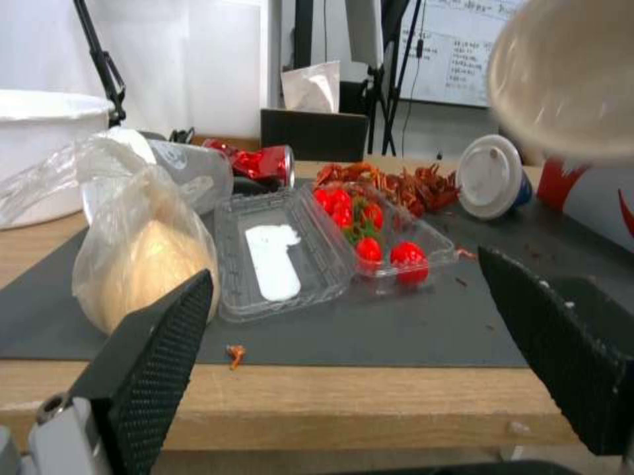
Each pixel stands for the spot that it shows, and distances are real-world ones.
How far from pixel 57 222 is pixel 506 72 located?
0.530m

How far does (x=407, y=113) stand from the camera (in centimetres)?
276.9

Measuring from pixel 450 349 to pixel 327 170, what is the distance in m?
0.307

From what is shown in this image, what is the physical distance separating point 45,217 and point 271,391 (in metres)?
0.338

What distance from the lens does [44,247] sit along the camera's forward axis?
0.322m

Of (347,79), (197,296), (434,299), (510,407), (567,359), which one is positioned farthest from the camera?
(347,79)

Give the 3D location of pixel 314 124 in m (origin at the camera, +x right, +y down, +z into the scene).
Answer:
(-0.004, -0.187, 0.683)

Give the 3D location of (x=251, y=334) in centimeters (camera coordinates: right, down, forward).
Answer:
(-4.6, 5.1, 23.1)

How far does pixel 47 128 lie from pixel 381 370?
0.377 metres

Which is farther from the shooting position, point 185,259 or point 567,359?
point 185,259

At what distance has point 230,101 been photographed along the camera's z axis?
731 mm

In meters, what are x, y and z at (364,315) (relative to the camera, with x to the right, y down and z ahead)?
(0.039, 0.045, 0.258)

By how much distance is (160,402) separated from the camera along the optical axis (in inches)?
3.31

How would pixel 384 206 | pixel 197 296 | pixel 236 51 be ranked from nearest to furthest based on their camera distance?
pixel 197 296, pixel 384 206, pixel 236 51

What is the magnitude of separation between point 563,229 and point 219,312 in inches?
18.74

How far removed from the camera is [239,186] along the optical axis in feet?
1.683

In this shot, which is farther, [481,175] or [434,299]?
[481,175]

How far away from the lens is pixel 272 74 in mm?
778

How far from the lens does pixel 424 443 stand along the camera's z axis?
0.618 ft

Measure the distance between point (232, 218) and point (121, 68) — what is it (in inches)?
22.11

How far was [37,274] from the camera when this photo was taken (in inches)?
11.05

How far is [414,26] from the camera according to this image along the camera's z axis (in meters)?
2.361

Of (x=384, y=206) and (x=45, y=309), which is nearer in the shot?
(x=45, y=309)
